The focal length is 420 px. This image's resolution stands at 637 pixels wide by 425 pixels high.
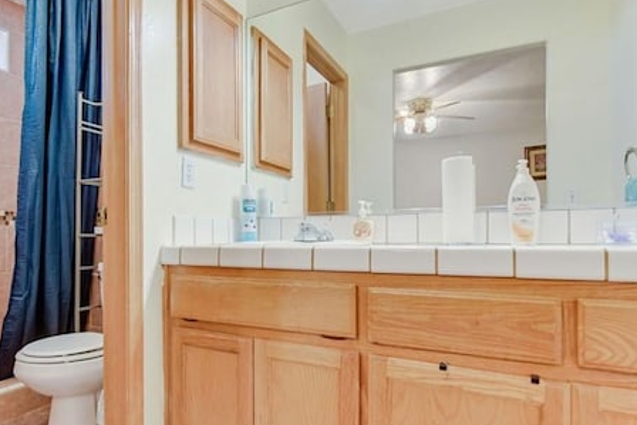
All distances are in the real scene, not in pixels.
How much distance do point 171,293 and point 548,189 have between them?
125 cm

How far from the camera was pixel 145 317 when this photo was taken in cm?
127

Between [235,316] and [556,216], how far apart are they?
1042mm

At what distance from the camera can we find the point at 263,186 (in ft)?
6.04

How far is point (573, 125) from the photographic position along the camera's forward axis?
1.45 meters

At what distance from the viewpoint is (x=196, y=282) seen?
1.28m

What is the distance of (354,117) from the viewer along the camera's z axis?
1756 millimetres

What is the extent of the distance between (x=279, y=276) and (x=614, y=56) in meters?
1.22

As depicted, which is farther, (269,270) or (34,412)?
(34,412)

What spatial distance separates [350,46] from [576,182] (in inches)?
37.3

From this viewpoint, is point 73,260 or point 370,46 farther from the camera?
point 73,260

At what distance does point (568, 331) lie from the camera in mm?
933

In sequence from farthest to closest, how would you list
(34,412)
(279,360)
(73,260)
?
(73,260) → (34,412) → (279,360)

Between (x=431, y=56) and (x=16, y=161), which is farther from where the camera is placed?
(x=16, y=161)

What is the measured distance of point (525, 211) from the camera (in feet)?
4.28

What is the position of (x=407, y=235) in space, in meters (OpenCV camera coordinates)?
(0.31, 0.08, 1.58)

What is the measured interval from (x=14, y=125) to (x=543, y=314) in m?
2.87

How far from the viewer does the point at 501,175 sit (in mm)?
1485

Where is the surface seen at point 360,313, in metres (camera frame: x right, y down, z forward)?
(0.10, 0.26, 1.10)

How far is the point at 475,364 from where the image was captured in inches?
39.0

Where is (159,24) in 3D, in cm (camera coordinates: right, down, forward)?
(-54, -63, 135)

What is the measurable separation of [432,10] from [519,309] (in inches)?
45.4

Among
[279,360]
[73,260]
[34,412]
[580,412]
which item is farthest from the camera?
[73,260]
